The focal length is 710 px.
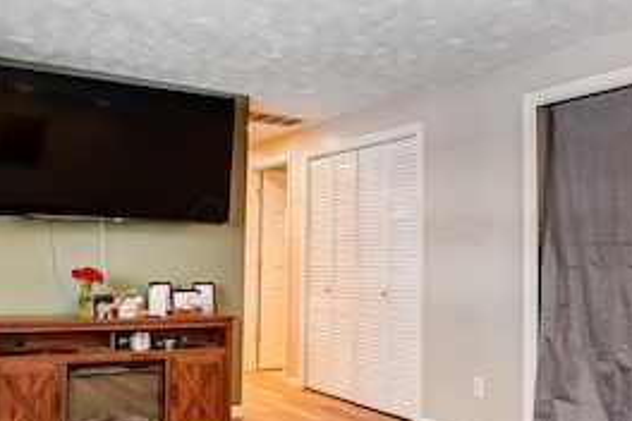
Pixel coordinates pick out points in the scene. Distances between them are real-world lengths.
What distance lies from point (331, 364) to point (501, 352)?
6.42 ft

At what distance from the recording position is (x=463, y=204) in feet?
15.1

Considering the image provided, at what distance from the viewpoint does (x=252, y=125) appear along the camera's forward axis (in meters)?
6.53

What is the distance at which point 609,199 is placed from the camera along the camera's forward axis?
12.1ft

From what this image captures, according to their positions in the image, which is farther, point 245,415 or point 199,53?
point 245,415

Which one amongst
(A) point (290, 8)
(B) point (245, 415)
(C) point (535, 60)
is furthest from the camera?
(B) point (245, 415)

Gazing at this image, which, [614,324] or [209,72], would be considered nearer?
[614,324]

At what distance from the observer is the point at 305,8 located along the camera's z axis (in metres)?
3.40

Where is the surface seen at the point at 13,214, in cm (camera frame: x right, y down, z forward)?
(-178, 2, 429)

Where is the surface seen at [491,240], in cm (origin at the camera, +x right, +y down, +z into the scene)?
(109, 19, 437)

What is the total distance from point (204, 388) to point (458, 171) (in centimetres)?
216

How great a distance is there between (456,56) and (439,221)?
119cm

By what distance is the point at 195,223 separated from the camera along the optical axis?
4934 mm

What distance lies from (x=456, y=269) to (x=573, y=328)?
978 mm

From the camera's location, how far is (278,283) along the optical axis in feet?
24.0

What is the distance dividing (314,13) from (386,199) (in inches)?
83.2

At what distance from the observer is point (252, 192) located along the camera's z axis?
7414 millimetres

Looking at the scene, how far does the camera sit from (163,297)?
188 inches

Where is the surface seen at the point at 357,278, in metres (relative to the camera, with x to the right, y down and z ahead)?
(0.34, 0.54, 5.58)

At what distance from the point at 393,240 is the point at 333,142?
1.15 m

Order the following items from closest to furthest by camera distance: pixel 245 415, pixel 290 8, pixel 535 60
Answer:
pixel 290 8 → pixel 535 60 → pixel 245 415

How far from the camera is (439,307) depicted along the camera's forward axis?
4738mm
